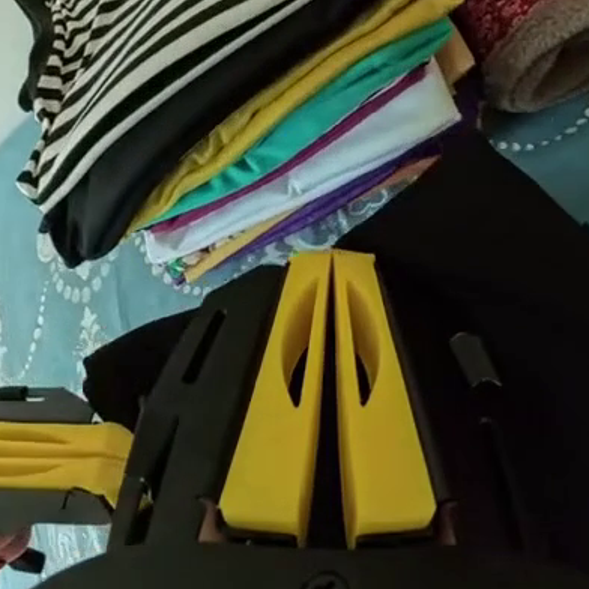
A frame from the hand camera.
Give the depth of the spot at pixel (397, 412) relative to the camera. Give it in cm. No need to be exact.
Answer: About 7 cm.
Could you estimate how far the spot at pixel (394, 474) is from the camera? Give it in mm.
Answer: About 65 mm.
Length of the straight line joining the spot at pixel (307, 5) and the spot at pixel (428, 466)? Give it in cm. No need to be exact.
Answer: About 11 cm.
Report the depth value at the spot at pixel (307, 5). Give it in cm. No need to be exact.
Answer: About 10 cm.
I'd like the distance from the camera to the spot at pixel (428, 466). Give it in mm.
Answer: About 66 mm.
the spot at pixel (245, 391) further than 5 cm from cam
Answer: Yep.
